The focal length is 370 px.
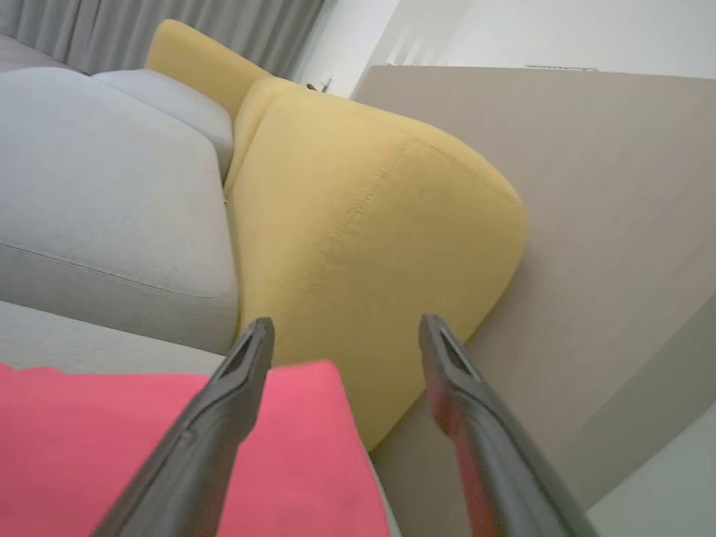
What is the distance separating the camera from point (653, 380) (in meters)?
0.41

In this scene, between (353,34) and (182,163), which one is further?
(353,34)

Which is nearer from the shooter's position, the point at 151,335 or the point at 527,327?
the point at 151,335

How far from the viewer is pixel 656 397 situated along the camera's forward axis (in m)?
0.42

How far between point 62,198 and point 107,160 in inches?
7.43

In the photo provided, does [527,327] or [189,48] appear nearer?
[527,327]

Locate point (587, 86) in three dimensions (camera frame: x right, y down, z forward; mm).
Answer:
(356, -283, 599)

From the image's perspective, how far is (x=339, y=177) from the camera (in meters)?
0.47

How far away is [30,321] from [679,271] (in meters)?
0.63

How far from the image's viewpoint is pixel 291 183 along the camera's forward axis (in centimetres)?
61.9

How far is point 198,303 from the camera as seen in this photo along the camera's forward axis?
1.607 feet

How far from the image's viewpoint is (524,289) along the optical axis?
0.55 m

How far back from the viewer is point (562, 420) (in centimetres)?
43.9

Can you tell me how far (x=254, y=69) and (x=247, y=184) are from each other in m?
1.68

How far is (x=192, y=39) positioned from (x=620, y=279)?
8.523ft

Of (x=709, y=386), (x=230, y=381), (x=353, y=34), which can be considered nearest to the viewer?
(x=230, y=381)

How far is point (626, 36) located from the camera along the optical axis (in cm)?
89.1

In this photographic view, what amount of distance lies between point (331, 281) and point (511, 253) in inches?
9.73

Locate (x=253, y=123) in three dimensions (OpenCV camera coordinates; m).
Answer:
(-0.405, -0.558, 1.444)

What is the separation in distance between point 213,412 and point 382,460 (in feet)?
2.13

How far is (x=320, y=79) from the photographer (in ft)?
7.20

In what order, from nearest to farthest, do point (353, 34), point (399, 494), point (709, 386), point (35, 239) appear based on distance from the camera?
1. point (35, 239)
2. point (709, 386)
3. point (399, 494)
4. point (353, 34)

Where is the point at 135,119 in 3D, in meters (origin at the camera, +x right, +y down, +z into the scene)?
(-0.565, -0.378, 0.929)
